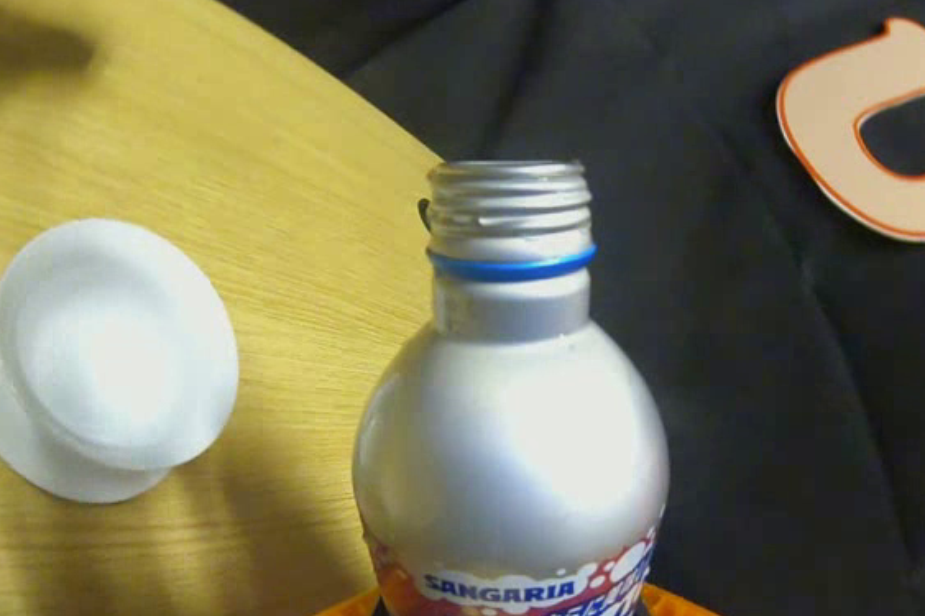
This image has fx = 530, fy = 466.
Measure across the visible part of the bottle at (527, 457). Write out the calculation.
Physical size ~ 5.2 cm
Edges: (355, 457), (666, 457)
Size in pixels = 666 - 355 = 311 px
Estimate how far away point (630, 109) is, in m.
0.51
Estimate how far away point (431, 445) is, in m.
0.08
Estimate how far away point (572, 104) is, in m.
0.54
